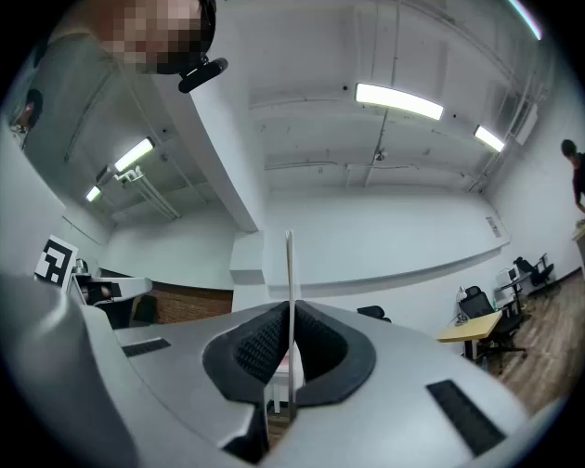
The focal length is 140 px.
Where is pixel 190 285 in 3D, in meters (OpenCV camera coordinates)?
(-1.491, 0.760, 1.735)

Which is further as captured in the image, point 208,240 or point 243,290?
point 208,240

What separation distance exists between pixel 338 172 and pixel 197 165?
2.437m

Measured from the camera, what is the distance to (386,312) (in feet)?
4.610

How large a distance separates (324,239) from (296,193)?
39.60 inches

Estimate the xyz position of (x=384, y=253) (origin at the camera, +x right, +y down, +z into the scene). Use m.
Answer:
(1.221, 0.268, 1.650)

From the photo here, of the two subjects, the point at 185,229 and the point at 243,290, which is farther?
the point at 185,229

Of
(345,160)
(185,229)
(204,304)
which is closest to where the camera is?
(204,304)

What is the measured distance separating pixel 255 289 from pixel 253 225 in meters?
0.783

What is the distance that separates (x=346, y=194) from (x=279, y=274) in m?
1.716

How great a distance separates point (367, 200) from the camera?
216.5cm

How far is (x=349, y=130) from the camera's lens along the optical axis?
1745 mm

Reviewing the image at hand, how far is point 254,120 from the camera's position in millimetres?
1560

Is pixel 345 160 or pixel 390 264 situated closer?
pixel 390 264

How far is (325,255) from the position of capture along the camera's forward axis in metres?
1.750

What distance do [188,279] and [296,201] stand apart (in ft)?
6.935

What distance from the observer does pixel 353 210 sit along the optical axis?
208.2 centimetres

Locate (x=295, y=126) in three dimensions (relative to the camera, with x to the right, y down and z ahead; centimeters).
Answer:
(4.5, -157.9, 176.1)

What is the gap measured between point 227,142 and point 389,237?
7.379 feet

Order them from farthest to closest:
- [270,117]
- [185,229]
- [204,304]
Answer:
[185,229] → [204,304] → [270,117]

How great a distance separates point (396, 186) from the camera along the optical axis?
2279 mm

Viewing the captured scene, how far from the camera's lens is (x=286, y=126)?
1.763 m

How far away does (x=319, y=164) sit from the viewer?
6.751ft
